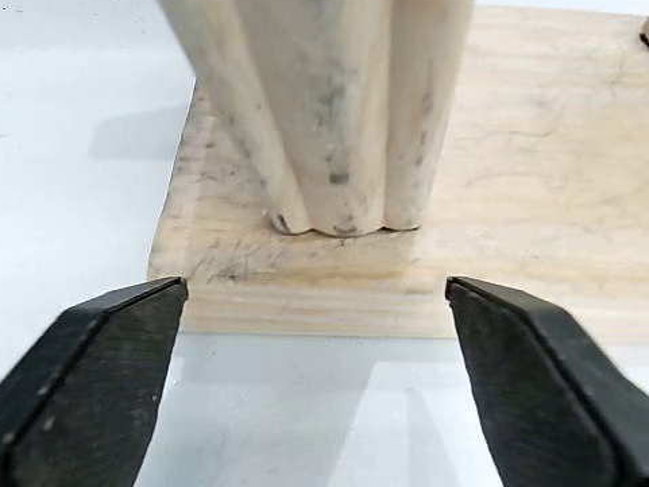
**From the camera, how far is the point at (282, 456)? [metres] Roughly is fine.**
0.10 m

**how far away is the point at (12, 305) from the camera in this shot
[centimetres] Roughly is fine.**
12 cm

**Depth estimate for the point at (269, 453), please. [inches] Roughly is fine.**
4 in

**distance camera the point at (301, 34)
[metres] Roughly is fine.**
0.07 m

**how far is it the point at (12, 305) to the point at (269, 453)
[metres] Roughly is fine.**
0.09 m

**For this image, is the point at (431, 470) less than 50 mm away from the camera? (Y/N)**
N

